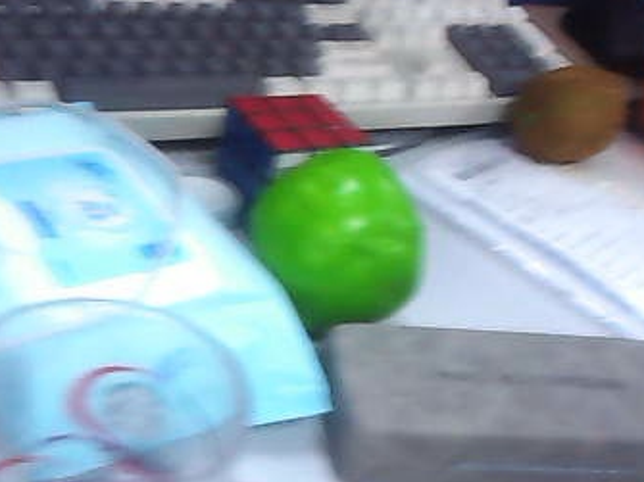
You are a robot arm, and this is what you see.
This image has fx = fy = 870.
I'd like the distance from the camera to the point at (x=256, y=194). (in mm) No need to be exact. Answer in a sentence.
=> Along the camera's viewing axis, the point at (x=256, y=194) is 438 millimeters out.
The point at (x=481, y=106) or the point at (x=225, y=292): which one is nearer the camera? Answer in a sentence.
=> The nearer to the camera, of the point at (x=481, y=106) and the point at (x=225, y=292), is the point at (x=225, y=292).
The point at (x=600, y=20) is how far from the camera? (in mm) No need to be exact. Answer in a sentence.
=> The point at (x=600, y=20) appears at a camera distance of 721 millimeters.
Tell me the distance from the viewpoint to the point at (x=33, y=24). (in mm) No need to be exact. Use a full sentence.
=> The distance between the camera and the point at (x=33, y=24) comes out to 509 millimeters.
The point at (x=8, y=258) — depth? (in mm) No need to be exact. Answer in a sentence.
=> Along the camera's viewing axis, the point at (x=8, y=258) is 339 millimeters out.
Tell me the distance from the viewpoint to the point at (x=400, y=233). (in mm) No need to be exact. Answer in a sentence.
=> Seen from the camera, the point at (x=400, y=233) lies at a depth of 363 millimeters.
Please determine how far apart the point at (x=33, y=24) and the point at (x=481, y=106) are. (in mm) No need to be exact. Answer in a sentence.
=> The segment joining the point at (x=33, y=24) and the point at (x=481, y=106) has a length of 281 millimeters.
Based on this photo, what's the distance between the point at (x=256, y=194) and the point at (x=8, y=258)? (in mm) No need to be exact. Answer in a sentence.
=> The straight-line distance between the point at (x=256, y=194) and the point at (x=8, y=258) is 137 millimeters.
